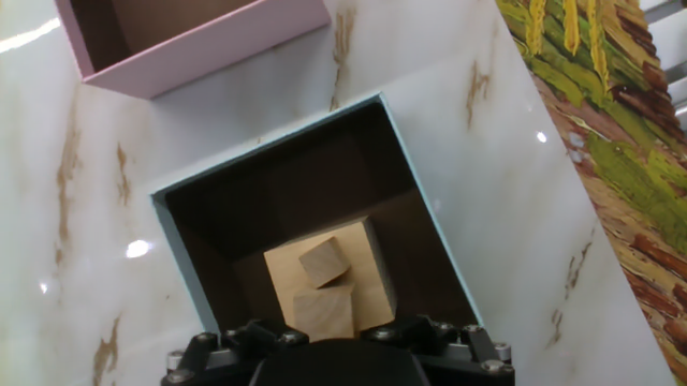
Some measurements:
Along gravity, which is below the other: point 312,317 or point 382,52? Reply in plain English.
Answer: It's point 382,52.
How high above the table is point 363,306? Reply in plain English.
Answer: It's 0.060 meters up.
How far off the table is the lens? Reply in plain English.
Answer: The camera is at 0.329 meters.
